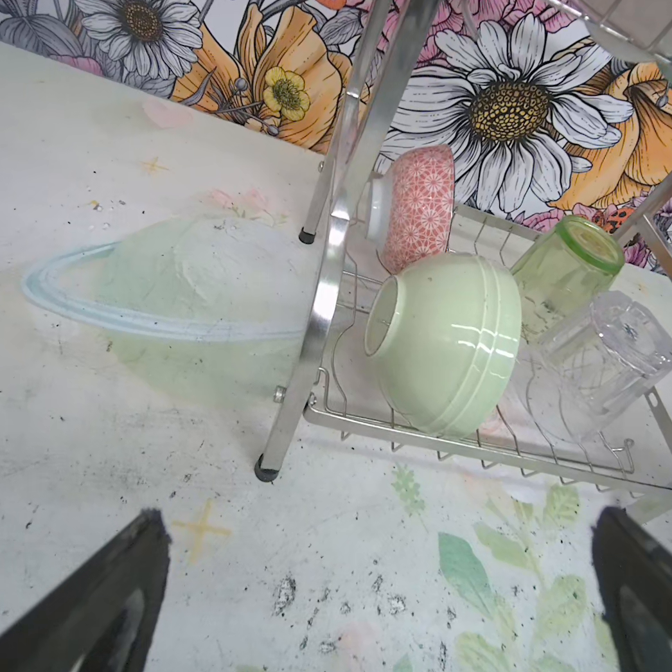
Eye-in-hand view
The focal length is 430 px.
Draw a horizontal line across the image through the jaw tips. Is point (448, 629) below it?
yes

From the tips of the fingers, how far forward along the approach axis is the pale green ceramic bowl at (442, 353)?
0.134 m

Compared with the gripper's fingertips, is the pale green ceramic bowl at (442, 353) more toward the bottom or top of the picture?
top

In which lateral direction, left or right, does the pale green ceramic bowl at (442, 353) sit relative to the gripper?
right

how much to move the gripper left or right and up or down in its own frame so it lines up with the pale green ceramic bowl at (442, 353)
right 0.035 m, down 0.046 m

